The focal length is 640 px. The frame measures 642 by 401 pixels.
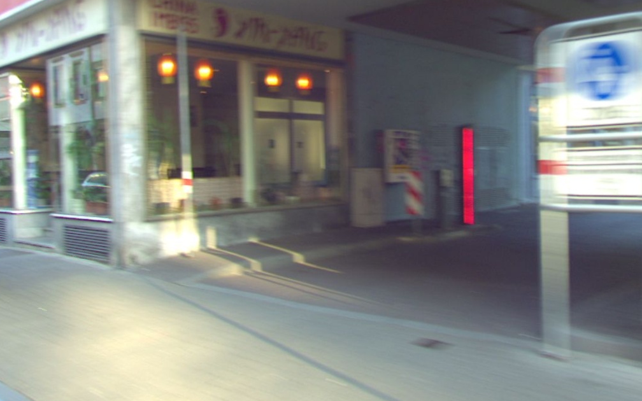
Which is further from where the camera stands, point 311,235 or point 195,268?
point 311,235

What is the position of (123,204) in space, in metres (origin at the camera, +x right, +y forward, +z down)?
(-2.67, 8.75, 0.04)

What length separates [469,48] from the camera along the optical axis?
13.7 metres

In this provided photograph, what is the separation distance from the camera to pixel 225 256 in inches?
354

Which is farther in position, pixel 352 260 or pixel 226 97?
pixel 226 97

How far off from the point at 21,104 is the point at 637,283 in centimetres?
1051

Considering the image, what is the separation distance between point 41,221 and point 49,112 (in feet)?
6.80

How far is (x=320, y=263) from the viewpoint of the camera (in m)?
9.02

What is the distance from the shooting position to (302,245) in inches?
390

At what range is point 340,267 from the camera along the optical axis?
28.4 feet

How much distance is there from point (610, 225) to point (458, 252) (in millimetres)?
4980

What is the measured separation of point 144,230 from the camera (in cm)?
902

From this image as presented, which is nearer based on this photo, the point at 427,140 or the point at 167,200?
the point at 167,200

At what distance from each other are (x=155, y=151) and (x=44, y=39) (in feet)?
9.42

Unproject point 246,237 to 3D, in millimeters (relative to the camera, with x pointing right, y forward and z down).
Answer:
(-1184, 10282, 573)

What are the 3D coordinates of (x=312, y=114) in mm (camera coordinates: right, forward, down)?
(-243, 19127, -2518)

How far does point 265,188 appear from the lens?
10.9 meters

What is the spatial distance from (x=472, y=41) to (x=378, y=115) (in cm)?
249

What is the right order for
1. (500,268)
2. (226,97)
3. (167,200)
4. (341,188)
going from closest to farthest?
(500,268)
(167,200)
(341,188)
(226,97)

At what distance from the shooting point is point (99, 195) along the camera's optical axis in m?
10.4

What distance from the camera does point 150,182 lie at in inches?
367

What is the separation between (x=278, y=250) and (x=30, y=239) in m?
4.96

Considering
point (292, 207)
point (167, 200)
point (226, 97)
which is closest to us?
point (167, 200)
